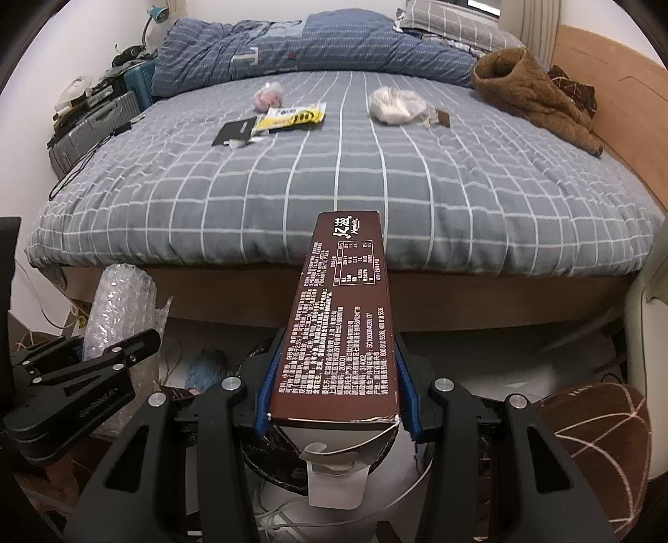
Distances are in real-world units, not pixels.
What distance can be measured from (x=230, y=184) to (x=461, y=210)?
0.835ft

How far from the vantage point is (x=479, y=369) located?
2.009ft

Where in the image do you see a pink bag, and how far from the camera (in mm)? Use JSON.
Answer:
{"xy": [269, 97], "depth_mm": 391}

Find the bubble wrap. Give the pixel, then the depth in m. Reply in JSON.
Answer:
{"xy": [121, 309], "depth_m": 0.137}

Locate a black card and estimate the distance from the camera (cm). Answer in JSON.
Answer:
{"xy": [234, 132], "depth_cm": 35.5}

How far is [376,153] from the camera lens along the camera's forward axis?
0.276 meters

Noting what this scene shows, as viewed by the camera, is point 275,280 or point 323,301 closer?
point 323,301

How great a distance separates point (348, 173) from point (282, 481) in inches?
16.65

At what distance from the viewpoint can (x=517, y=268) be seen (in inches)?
10.00

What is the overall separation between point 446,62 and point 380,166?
0.916 metres

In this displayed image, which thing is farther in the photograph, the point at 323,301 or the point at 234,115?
the point at 234,115

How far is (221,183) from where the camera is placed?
0.261m

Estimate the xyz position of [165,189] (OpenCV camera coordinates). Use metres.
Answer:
(-0.225, -0.107, 0.262)

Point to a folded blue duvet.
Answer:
[292,46]

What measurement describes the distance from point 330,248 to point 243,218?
0.149 metres

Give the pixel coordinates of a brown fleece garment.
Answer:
[539,96]

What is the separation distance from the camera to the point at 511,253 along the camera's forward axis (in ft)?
0.806

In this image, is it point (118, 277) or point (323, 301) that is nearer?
point (323, 301)

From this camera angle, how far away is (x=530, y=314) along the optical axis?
1.274 feet

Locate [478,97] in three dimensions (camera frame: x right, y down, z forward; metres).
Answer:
(0.480, -0.606, 0.646)

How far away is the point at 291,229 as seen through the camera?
0.815ft

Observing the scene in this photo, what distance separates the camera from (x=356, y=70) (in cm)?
80.3

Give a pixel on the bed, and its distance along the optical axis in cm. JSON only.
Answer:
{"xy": [334, 188], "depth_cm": 24.8}
